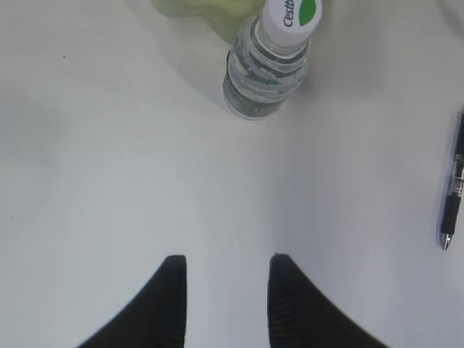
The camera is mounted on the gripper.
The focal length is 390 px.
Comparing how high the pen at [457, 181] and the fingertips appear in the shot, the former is higher.
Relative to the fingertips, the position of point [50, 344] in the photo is lower.
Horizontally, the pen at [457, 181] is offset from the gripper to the right.
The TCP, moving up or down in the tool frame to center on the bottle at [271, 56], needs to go 5.8 centimeters up.
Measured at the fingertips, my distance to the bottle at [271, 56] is 17.9 centimeters.
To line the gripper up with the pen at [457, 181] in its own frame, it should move 23.4 centimeters right and 7.0 centimeters down.
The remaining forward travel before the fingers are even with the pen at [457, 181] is 27.7 centimeters.
